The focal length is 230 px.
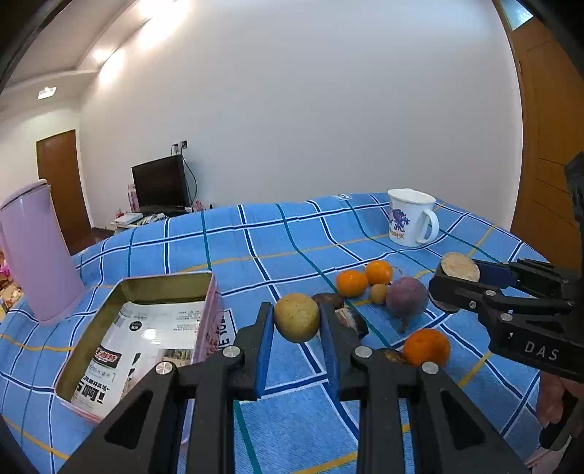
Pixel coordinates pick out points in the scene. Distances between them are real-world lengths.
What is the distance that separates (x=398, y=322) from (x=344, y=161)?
1236 millimetres

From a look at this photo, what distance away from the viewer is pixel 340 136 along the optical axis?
47.81 inches

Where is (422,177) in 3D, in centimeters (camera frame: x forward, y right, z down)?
(114.0, 77.2, -44.7)

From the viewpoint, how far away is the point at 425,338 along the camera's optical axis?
164 millimetres

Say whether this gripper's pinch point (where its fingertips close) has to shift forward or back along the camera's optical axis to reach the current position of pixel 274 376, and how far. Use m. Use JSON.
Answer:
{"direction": "forward", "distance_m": 0.047}

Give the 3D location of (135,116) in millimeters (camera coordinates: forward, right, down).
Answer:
(1608, -1697, -1442)

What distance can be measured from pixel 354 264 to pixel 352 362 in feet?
0.932

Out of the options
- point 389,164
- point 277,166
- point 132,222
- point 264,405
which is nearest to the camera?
point 264,405

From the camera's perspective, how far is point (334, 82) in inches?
41.65

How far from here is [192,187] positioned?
173.1cm

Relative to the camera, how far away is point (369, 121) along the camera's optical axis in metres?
1.109

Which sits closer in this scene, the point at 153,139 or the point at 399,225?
the point at 399,225

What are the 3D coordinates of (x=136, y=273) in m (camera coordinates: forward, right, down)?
(0.321, -0.277, 0.039)

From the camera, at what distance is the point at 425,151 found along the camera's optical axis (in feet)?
3.502

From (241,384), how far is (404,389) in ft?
0.188

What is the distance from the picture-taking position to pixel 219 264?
0.349 meters

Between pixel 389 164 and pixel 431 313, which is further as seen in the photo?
pixel 389 164

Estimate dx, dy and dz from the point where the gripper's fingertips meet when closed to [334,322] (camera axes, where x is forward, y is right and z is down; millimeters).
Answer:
(-33, 19, -2)

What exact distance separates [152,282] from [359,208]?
0.422m

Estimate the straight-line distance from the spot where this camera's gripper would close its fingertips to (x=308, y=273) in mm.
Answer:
198

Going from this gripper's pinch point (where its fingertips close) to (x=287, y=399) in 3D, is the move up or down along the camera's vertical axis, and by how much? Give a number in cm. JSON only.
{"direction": "down", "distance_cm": 8.8}

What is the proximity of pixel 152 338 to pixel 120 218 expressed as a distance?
2355 mm

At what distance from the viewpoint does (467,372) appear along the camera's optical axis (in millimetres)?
147

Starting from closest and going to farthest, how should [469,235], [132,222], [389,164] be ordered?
[469,235] < [389,164] < [132,222]

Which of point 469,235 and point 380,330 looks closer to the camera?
point 380,330

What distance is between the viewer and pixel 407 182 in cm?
119.3

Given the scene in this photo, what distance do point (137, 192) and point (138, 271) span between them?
208.5cm
